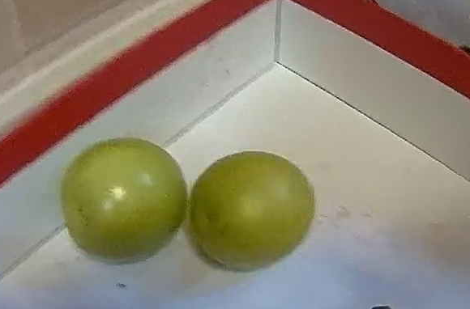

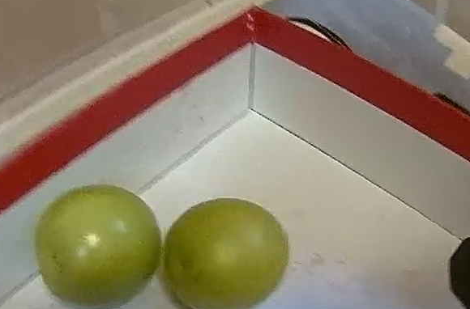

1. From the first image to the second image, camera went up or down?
Up.
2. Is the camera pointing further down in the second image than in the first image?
No.
